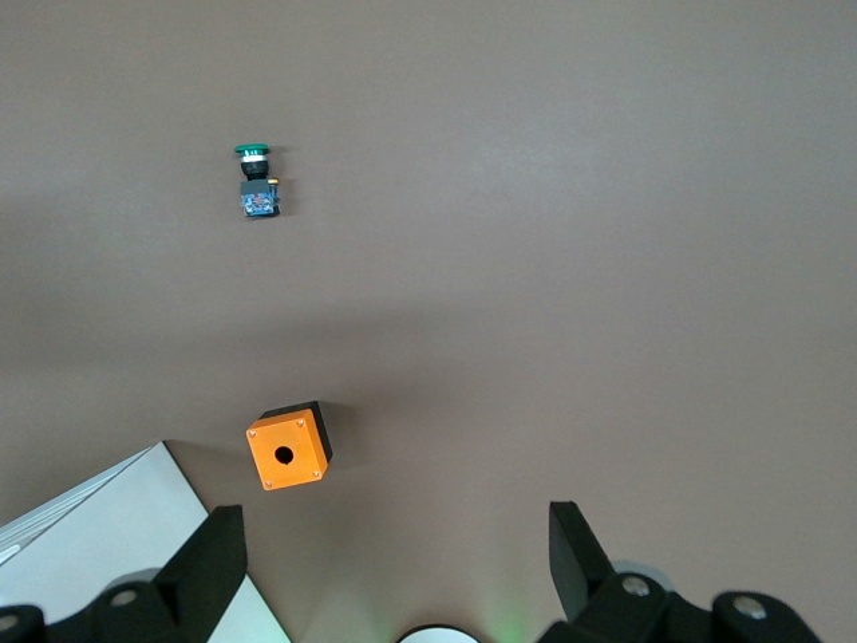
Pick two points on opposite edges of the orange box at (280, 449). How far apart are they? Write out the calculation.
True size ≈ 8.8 cm
Endpoints: (254, 457), (327, 436)
Size in the image = √((327 − 254)² + (457 − 436)²) = 76 px
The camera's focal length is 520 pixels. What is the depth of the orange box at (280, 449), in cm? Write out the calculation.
Distance from the camera = focal length × true size ÷ size in the image = 520 × 8.8 ÷ 76 = 60.2 cm
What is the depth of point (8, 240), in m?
0.623
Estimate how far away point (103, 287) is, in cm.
63.1
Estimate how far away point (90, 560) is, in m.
0.480
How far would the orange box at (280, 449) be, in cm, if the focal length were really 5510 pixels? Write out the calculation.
Distance from the camera = focal length × true size ÷ size in the image = 5510 × 8.8 ÷ 76 = 638.0 cm
